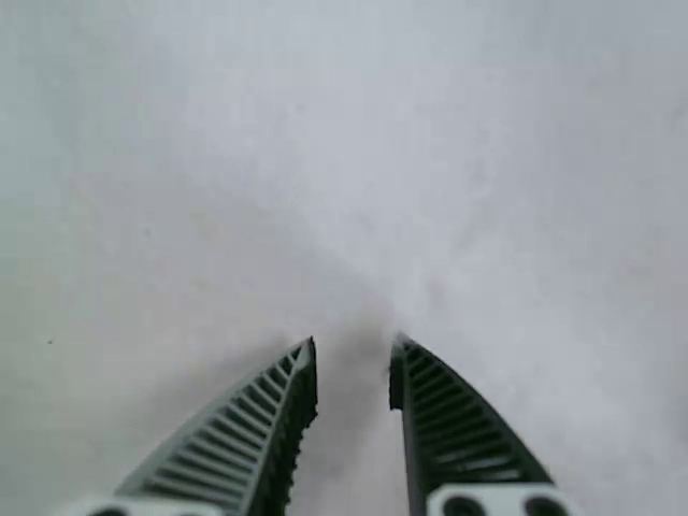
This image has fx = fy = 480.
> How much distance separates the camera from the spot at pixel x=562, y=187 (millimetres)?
141 millimetres
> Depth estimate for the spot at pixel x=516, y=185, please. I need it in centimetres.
14.0 centimetres
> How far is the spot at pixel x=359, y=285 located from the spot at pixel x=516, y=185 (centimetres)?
5.4 centimetres
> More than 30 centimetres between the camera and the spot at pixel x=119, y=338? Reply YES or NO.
NO
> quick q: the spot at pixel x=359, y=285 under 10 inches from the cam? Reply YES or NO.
YES
